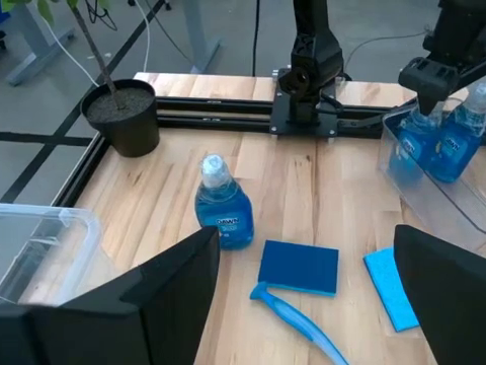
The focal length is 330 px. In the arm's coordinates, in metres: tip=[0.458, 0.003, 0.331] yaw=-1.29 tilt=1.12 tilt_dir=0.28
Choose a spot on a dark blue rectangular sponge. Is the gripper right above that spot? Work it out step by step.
Dark blue rectangular sponge: pixel (299, 268)
Where the gripper would land: below the picture
Error right in the picture ≈ 0.014 m
Error up in the picture ≈ 0.168 m
Picture right, in the arm's axes = (cos(yaw), sin(yaw)) = (cos(-1.29), sin(-1.29)) = (0.277, -0.961)
Picture up, in the arm's axes = (-sin(yaw), cos(yaw)) = (0.961, 0.277)
Move = error right · picture right + error up · picture up = 0.014 · (0.277, -0.961) + 0.168 · (0.961, 0.277) = (0.165, 0.033) m
Target = tip + move = (0.458, 0.003) + (0.165, 0.033) = (0.623, 0.036) m
Length of the move = √(0.165² + 0.033²) = 0.168 m
Lined up (within 0.02 m)? 0.168 ≥ 0.02, so no
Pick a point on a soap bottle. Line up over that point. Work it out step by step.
Soap bottle: pixel (417, 130)
Where the gripper would land: below the picture
Error right in the picture ≈ 0.190 m
Error up in the picture ≈ 0.331 m
Picture right, in the arm's axes = (cos(yaw), sin(yaw)) = (cos(-1.29), sin(-1.29)) = (0.277, -0.961)
Picture up, in the arm's axes = (-sin(yaw), cos(yaw)) = (0.961, 0.277)
Move = error right · picture right + error up · picture up = 0.190 · (0.277, -0.961) + 0.331 · (0.961, 0.277) = (0.371, -0.091) m
Target = tip + move = (0.458, 0.003) + (0.371, -0.091) = (0.829, -0.088) m
Length of the move = √(0.371² + (-0.091)²) = 0.382 m
Lined up already (within 0.02 m)? 0.382 ≥ 0.02, so no
